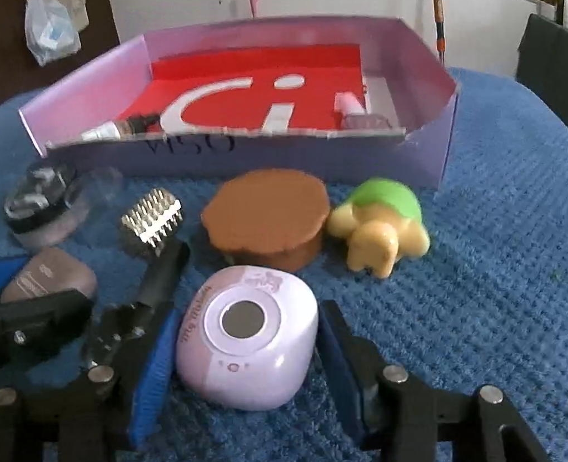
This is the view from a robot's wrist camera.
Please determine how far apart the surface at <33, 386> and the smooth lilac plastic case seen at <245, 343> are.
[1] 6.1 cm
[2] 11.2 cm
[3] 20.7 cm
2
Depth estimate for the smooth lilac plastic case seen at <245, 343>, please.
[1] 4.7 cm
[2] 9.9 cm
2
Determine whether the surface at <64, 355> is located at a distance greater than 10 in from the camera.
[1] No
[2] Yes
1
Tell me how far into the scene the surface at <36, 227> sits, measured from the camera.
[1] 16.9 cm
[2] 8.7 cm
1
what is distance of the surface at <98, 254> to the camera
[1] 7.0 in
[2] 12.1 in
1
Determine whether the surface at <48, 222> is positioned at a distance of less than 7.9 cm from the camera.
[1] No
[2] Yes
1
